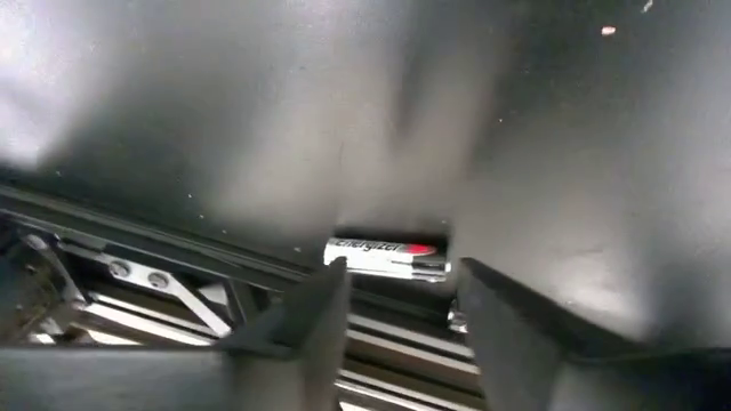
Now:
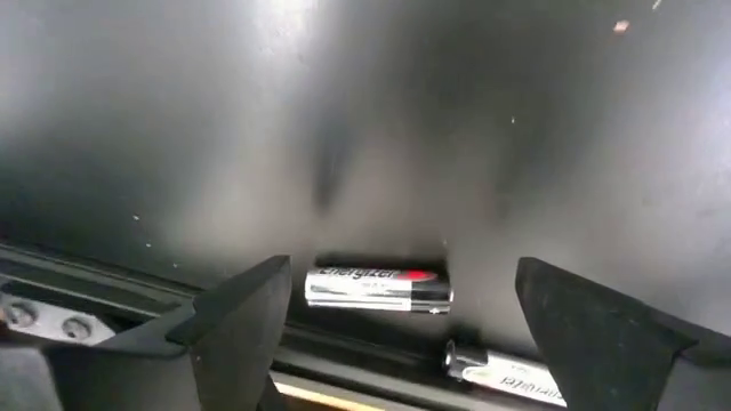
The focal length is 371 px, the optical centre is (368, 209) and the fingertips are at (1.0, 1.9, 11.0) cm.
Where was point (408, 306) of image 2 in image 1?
[409, 275]
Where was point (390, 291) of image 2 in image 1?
[394, 262]
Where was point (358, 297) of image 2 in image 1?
[367, 266]
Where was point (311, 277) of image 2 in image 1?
[329, 248]
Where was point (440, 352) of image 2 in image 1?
[446, 307]
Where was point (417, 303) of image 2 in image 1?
[417, 272]
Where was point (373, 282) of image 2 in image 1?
[380, 254]
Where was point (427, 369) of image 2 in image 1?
[435, 321]
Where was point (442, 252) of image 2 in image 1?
[445, 228]
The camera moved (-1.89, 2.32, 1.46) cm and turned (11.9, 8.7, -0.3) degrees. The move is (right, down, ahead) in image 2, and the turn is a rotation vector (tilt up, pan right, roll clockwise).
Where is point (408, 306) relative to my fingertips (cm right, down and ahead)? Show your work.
Same point in image 1: (409, 275)
Lens distortion: small
Without the rotation = (409, 275) rotated by (-11.9, -8.7, 0.3) degrees = (352, 358)
Shift in x = 352 - 408 = -56 px
Pixels from centre = 352 - 368 = -16 px
Depth = (focal length × move right - pixels from centre × move ahead) / shift = (371 × (-1.89) - (-16) × 1.46) / (-56) = (-701.19 - (-23.36)) / (-56) = -677.83 / (-56) = 12.1 cm
Right of the camera = (x - centre x) × depth / focal length = (408 - 368) × 12.1 / 371 = 1.3 cm
Down from the camera = (y - centre y) × depth / focal length = (306 - 209) × 12.1 / 371 = 3.2 cm
From the fingertips = (right, down, depth) - fingertips = (1.3, 3.2, 12.1) - (1.0, 1.9, 11.0) = (0.3, 1.3, 1.1) cm
Between the fingers? maybe
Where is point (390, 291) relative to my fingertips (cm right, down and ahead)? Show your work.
Same point in image 1: (394, 262)
Lens distortion: small
Without the rotation = (394, 262) rotated by (-11.9, -8.7, 0.3) degrees = (337, 344)
Shift in x = 337 - 390 = -53 px
Pixels from centre = 337 - 368 = -31 px
Depth = (focal length × move right - pixels from centre × move ahead) / shift = (371 × (-1.89) - (-31) × 1.46) / (-53) = (-701.19 - (-45.26)) / (-53) = -655.93 / (-53) = 12.4 cm
Right of the camera = (x - centre x) × depth / focal length = (390 - 368) × 12.4 / 371 = 0.7 cm
Down from the camera = (y - centre y) × depth / focal length = (291 - 209) × 12.4 / 371 = 2.7 cm
From the fingertips = (right, down, depth) - fingertips = (0.7, 2.7, 12.4) - (1.0, 1.9, 11.0) = (-0.3, 0.8, 1.4) cm
Between the fingers? maybe
